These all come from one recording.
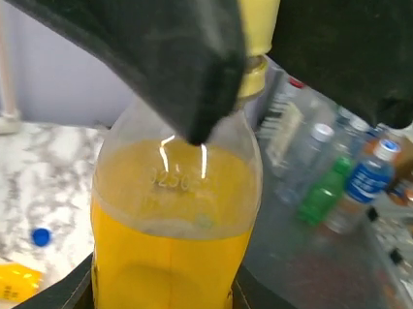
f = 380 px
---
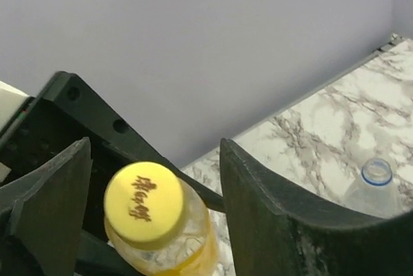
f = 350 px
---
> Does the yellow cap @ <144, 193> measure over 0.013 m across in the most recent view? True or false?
True
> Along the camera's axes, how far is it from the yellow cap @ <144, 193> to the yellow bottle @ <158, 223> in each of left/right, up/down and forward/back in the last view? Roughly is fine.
Right: 0.01 m / down: 0.01 m / back: 0.01 m
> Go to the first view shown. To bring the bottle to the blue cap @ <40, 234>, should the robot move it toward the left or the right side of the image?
Left
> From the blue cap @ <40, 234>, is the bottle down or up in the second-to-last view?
Up
